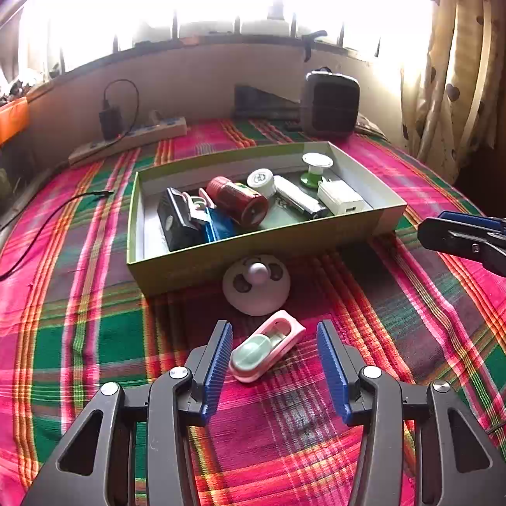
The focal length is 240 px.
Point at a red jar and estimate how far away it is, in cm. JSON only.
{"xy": [240, 201], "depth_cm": 18.8}
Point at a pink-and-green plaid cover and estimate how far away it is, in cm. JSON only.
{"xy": [79, 335], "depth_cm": 12.9}
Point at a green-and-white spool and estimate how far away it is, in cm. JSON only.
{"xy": [316, 166], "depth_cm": 23.9}
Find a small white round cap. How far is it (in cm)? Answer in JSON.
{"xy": [260, 180], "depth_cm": 22.7}
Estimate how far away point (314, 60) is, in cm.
43.5
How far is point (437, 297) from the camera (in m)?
0.172
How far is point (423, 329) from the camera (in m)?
0.152
